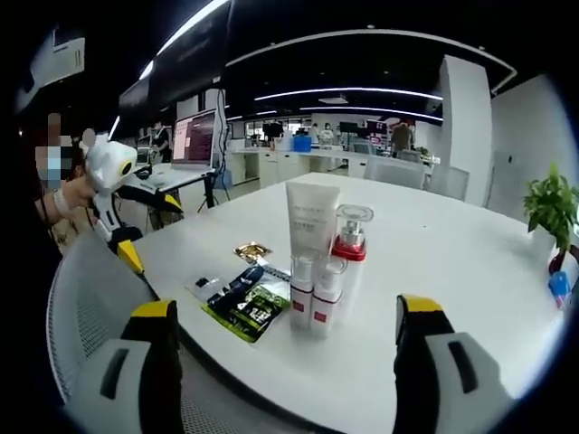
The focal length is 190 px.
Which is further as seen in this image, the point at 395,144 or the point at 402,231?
the point at 395,144

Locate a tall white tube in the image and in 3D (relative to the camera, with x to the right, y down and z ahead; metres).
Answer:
[311, 222], at (0.025, 0.006, 0.205)

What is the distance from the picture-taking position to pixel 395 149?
3.085 metres

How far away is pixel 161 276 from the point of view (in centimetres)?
31.5

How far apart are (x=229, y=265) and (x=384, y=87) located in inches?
192.61

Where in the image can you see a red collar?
(350, 252)

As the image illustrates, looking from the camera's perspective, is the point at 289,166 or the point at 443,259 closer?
the point at 443,259

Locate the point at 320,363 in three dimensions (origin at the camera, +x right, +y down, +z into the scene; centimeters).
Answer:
(3.9, 17.7, 17.7)

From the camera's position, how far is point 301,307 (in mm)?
207

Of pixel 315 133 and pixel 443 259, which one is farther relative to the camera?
pixel 315 133

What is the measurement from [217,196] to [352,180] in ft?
9.082

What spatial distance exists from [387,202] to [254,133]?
206.81 inches

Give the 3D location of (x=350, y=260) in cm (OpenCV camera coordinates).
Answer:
(6.4, 4.5, 18.6)

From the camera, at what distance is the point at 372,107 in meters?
4.418

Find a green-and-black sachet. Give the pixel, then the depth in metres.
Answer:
(253, 306), 0.264 metres

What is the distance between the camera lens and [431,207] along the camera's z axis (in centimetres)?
66.1

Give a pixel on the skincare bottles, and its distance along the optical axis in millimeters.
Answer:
(317, 298), 187 millimeters

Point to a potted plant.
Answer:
(554, 212)

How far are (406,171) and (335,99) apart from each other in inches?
180.60

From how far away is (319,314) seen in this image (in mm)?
192

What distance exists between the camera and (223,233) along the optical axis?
490 mm

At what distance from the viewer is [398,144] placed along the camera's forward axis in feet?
10.025

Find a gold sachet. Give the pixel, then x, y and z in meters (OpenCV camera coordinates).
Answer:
(252,250), at (-0.079, 0.076, 0.416)
